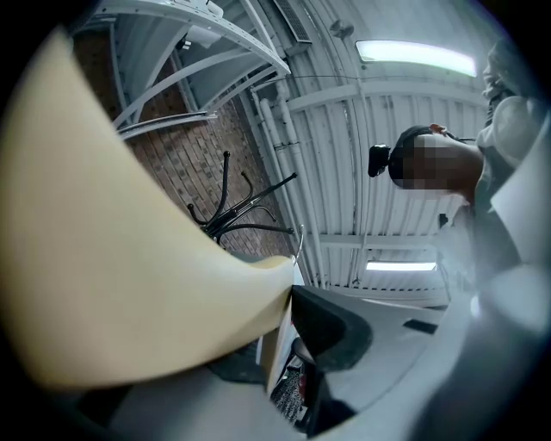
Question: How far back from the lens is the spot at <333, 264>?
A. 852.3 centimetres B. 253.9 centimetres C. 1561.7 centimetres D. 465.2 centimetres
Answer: B

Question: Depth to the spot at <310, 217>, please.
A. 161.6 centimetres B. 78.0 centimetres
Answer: A

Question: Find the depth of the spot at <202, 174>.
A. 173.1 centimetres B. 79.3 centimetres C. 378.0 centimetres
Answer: B

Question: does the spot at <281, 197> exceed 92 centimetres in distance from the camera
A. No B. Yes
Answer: B

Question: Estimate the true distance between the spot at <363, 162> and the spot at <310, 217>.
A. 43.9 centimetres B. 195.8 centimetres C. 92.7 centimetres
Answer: C

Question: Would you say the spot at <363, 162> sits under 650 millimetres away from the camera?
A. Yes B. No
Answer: B

